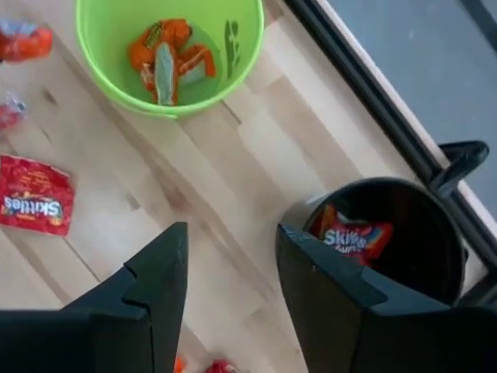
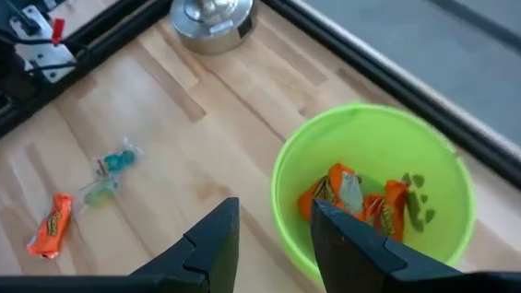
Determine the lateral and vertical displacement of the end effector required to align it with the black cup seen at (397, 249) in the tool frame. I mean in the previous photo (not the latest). right by 7.1 inches, then down by 5.0 inches
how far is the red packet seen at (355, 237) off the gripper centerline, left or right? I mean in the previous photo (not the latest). right by 5.6 inches
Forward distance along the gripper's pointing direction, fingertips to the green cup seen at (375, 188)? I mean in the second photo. 7.5 inches
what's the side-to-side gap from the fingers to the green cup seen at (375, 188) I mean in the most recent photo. right by 4.6 inches
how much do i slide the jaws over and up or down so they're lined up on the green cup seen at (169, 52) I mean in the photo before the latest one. left by 2.0 inches, then up by 2.4 inches
